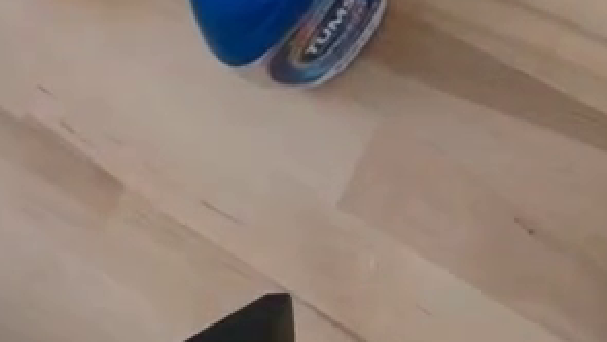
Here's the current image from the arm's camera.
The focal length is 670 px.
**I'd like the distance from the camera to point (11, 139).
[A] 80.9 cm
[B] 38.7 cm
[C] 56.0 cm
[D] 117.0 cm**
[B] 38.7 cm

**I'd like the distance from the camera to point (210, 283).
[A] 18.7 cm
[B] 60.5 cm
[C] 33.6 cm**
[C] 33.6 cm

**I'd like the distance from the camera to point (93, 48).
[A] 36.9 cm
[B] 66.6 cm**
[A] 36.9 cm

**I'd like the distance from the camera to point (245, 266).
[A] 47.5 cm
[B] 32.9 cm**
[B] 32.9 cm

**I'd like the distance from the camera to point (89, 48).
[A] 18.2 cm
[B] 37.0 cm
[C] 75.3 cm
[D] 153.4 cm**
[B] 37.0 cm

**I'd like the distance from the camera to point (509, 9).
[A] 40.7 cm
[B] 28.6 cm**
[B] 28.6 cm

